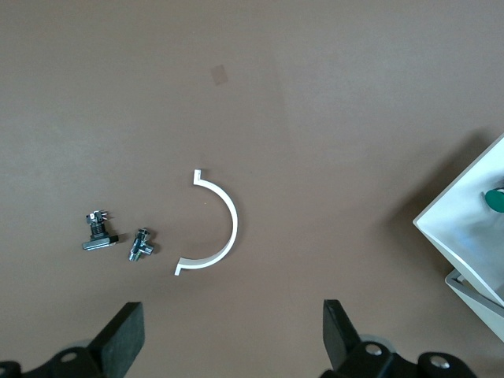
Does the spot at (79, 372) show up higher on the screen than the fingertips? No.
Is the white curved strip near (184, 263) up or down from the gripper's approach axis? down
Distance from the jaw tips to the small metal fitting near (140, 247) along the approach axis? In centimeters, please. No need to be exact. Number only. 38
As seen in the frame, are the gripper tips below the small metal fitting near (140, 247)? Yes.
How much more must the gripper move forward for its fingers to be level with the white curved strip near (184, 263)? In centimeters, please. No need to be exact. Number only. 38
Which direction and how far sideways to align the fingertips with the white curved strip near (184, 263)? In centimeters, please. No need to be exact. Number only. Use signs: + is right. -12
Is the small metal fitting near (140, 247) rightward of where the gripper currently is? No.
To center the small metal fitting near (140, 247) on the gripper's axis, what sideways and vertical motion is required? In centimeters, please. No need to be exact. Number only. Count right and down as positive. [-20, 7]
